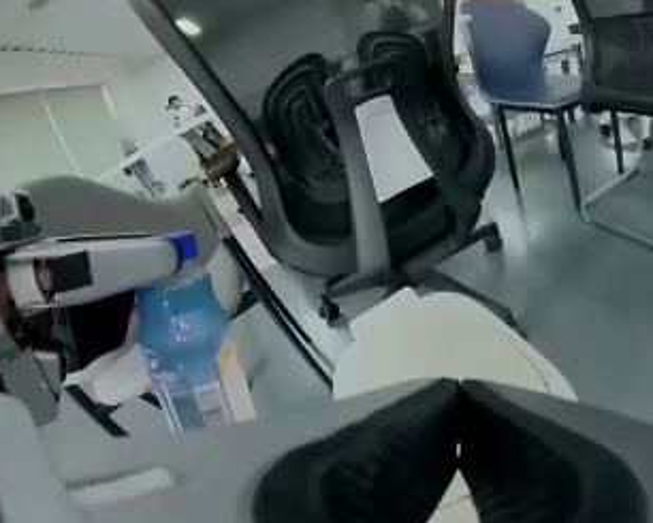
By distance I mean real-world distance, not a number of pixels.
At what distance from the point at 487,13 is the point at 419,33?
34.10 inches

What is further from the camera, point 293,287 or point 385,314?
point 293,287

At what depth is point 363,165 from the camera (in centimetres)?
50.2

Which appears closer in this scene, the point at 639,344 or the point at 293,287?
the point at 639,344

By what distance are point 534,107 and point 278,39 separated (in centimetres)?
85.3

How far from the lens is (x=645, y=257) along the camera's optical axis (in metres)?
0.62

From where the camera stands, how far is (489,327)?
13.72 inches

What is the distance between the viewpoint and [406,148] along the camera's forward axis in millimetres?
494

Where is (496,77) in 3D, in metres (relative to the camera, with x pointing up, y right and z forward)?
(0.726, 0.613, 1.007)

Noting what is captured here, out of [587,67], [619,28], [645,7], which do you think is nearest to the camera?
[645,7]

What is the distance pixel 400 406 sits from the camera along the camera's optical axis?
0.09 meters

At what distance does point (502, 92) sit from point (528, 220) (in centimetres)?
52.7

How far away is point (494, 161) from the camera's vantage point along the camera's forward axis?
579 millimetres

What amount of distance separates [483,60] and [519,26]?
24.9 cm

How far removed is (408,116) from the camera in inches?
18.92

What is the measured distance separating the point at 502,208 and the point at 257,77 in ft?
3.57

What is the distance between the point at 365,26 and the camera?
0.45 m

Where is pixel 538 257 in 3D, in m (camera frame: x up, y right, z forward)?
(-0.001, 0.663, 0.875)

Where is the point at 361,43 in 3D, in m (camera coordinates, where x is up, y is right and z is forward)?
(0.354, 0.033, 0.469)

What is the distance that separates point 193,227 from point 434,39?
538 millimetres

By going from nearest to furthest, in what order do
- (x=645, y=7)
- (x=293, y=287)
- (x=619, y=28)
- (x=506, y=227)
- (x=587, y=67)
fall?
(x=645, y=7) → (x=619, y=28) → (x=587, y=67) → (x=506, y=227) → (x=293, y=287)

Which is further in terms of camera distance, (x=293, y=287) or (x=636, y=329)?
(x=293, y=287)

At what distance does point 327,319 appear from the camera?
1197mm
